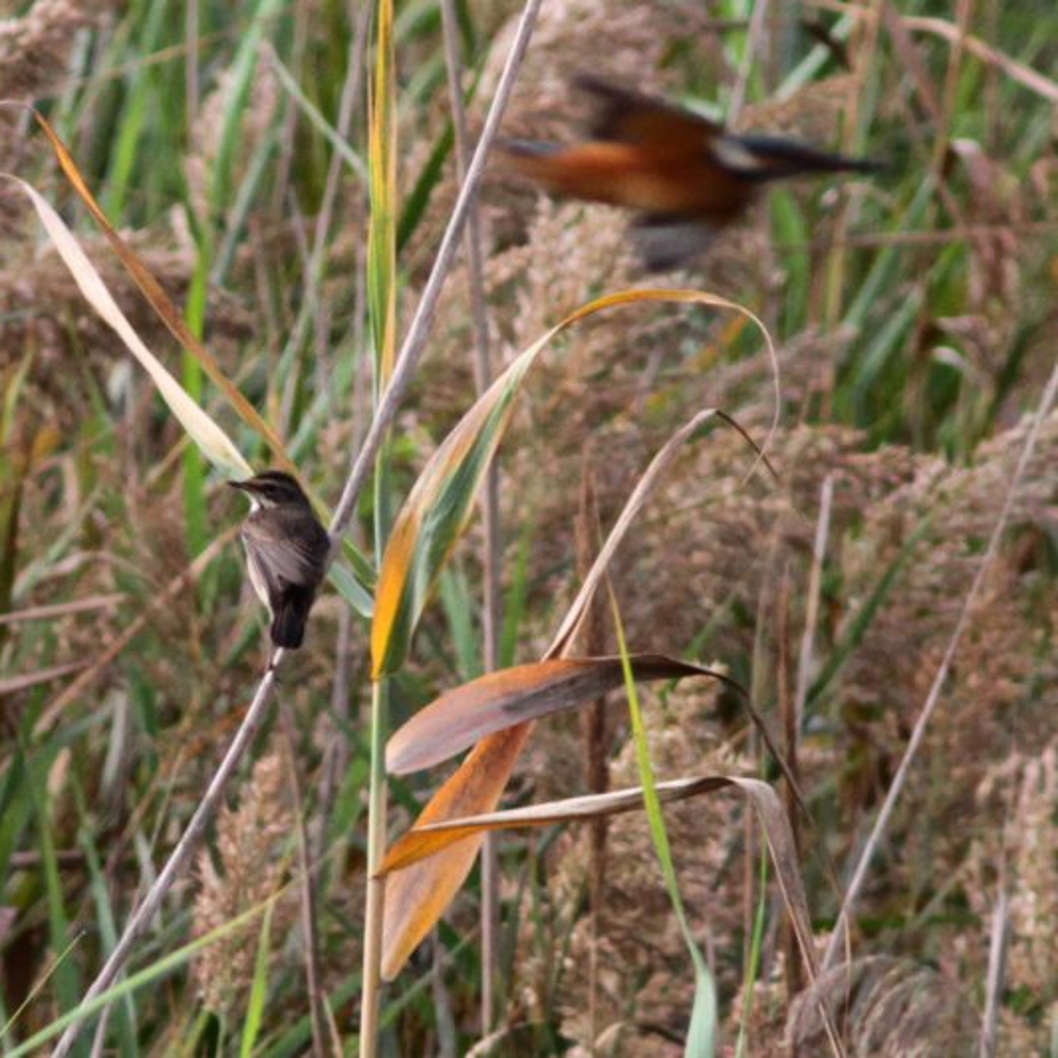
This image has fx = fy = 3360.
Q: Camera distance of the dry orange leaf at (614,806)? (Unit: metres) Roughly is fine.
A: 2.32 metres.
